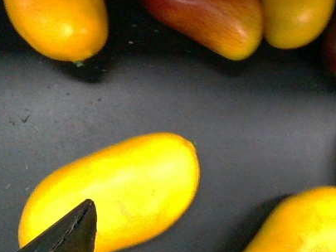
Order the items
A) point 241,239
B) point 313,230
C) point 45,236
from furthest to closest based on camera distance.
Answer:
point 241,239 → point 313,230 → point 45,236

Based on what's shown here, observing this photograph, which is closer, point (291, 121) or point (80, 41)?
point (80, 41)

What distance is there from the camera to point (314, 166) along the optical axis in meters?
0.256

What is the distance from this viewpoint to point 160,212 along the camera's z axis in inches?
7.64

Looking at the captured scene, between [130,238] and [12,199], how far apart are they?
9.3 cm

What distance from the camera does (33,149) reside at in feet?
0.788

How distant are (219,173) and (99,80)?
11.4 cm

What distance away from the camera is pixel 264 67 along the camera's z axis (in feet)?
0.876

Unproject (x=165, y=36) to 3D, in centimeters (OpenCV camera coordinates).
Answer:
(-0.1, -6.9, 26.3)

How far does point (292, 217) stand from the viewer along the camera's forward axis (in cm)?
20.6

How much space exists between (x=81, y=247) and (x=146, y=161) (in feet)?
0.350

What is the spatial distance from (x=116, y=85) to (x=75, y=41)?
0.169 feet

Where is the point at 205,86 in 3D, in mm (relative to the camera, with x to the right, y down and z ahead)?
(30, -31, 259)

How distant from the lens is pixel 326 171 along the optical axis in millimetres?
256

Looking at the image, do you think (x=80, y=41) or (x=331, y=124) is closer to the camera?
(x=80, y=41)

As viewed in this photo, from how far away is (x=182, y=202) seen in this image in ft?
0.655

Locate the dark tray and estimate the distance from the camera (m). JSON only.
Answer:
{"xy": [189, 103], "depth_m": 0.256}

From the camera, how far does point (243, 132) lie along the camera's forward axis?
0.839ft
